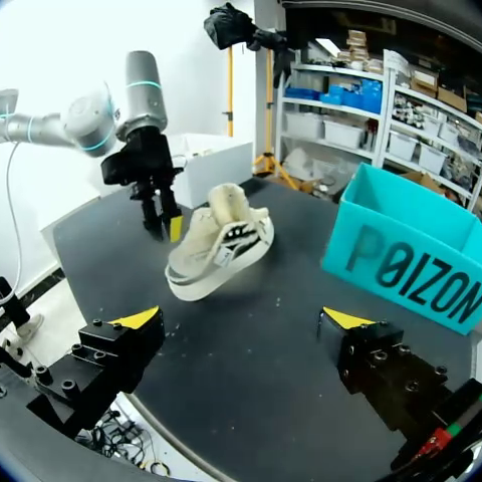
What depth would a depth sensor at the camera report for the cream low-top shoe? Round it.

34 centimeters.

If I'm looking through this camera, how far away is the teal shoebox? Round it.

26 centimeters.

How wide is the cream low-top shoe from the gripper's point of view? Round it.

13 centimeters.

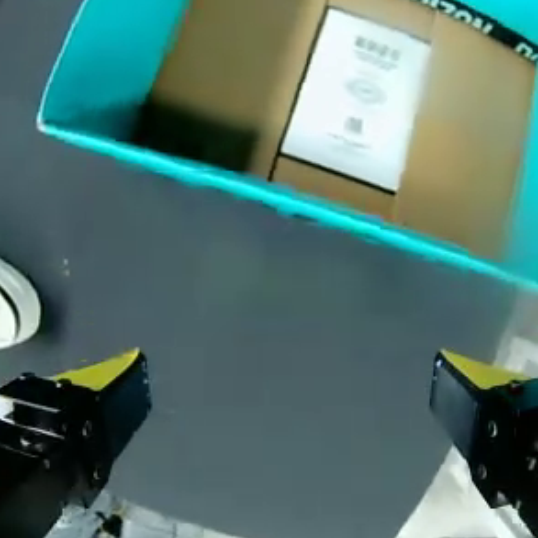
What depth would a depth sensor at the camera report for the white sheet? Round it.

35 centimeters.

How wide is the white sheet from the gripper's point of view? Round it.

11 centimeters.

